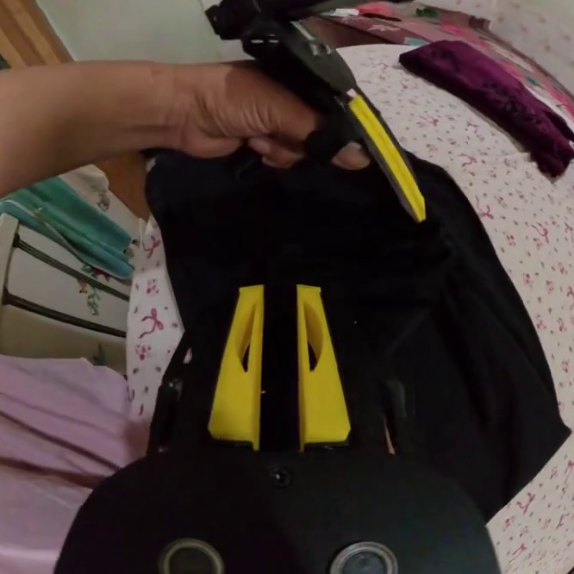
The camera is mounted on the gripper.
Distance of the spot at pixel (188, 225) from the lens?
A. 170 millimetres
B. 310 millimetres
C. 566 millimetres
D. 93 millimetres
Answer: B.
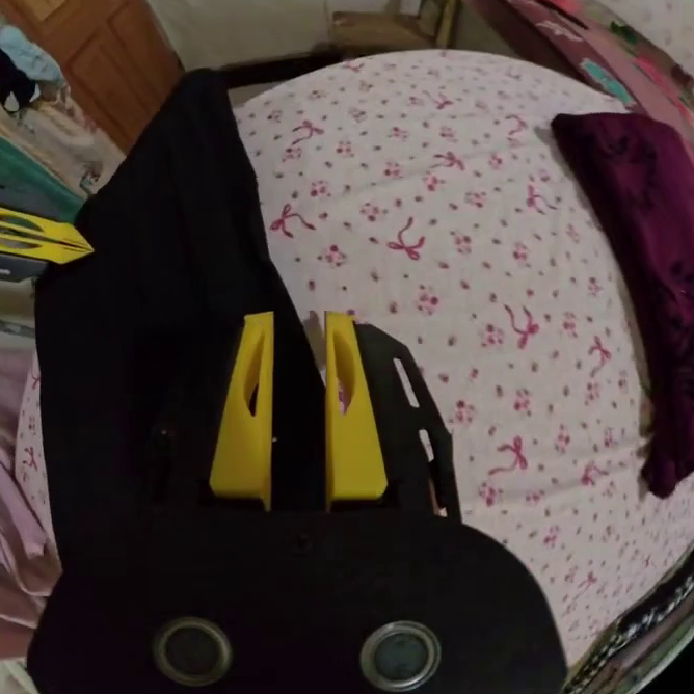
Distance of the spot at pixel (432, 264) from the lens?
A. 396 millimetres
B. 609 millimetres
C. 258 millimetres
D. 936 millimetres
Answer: C.
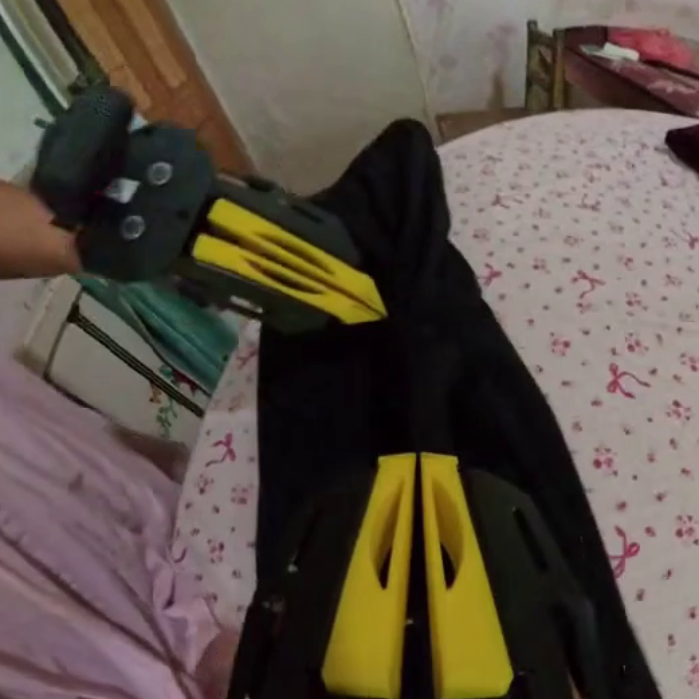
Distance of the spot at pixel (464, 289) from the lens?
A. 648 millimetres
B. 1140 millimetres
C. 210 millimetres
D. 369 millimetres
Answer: D.
